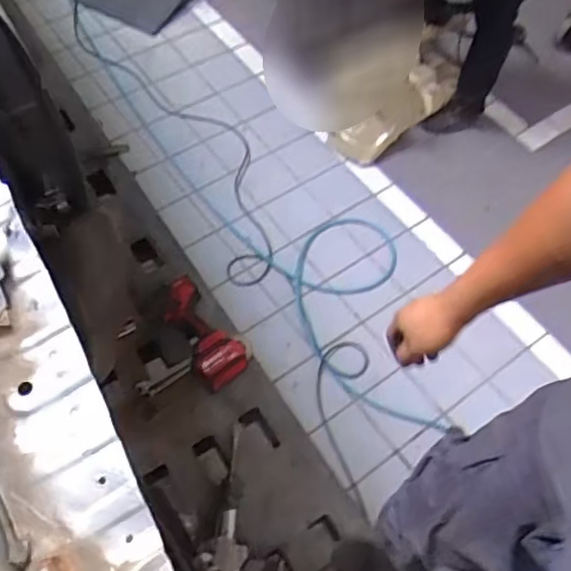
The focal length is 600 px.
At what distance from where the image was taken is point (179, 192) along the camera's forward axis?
2694 millimetres

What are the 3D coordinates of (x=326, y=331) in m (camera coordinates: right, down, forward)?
(0.160, 0.177, 2.317)

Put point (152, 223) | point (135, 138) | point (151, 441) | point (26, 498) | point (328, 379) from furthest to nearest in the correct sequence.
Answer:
point (135, 138)
point (328, 379)
point (152, 223)
point (151, 441)
point (26, 498)

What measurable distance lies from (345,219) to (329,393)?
87.3 cm

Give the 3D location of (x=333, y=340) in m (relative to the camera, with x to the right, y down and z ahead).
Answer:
(0.184, 0.210, 2.289)

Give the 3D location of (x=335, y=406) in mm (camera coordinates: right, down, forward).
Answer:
(179, 429, 2128)

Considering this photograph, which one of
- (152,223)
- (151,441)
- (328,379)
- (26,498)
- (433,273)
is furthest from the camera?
(433,273)

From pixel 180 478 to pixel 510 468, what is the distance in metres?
0.934

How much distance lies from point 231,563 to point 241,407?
1.178 ft

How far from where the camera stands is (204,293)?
1.617 metres

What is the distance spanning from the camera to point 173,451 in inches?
55.70

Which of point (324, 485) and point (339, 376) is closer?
point (324, 485)

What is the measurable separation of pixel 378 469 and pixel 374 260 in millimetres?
924

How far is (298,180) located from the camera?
2794 mm

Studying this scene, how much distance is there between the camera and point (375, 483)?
6.468 ft

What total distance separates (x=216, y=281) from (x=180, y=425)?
41.05 inches

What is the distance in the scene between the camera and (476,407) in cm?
216.7

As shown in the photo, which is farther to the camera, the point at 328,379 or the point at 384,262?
the point at 384,262

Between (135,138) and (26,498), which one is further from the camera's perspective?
(135,138)

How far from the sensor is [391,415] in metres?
2.151

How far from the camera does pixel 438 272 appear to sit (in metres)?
2.499

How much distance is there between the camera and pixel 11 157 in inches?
32.39

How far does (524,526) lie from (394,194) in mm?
2274
